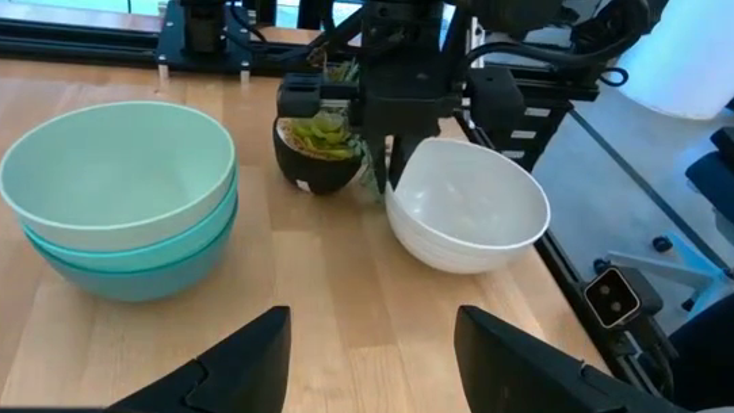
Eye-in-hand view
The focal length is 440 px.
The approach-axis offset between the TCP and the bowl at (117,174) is 26.0 cm.
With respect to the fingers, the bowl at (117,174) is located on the left.
